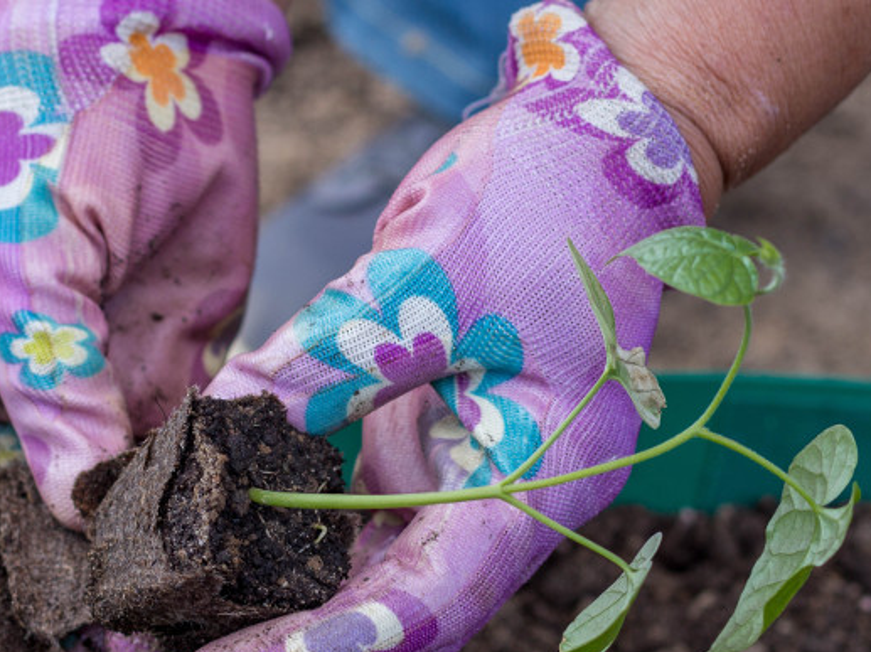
**Please report how much more distance separates the camera from point <53, 443> than from the green seedling leaf seen at <794, 539>. Use cm. Roughly is fine. Write numbers in words.**
eight centimetres

**Please report how much more distance separates the camera from point <725, 108> than from the seedling seen at <801, 496>. Use cm. Roughly is fine. Write numbers in words.**
nine centimetres

**camera to point <172, 44> distance pls
Use cm. Roughly is fine. Write numbers in words.**
fifty centimetres

**how far is it the green seedling leaf seen at <794, 539> to point <85, 374>
Use cm. Roughly is fine. Write numbers in words.**
twenty centimetres

